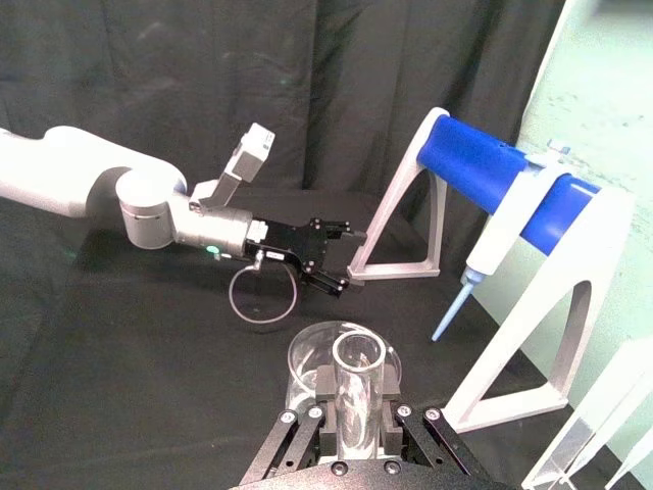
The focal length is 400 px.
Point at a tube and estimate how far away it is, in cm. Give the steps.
Location: (359, 351)
Endpoints: (336, 395), (382, 395)
Apparent size = 382 - 336 = 46 px
Actual size ≈ 1.9 cm
Distance = focal length × actual size / apparent size = 400 × 1.9 / 46 = 16.5 cm
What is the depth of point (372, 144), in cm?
94.6
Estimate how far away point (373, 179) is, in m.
0.998
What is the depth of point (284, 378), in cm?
46.4
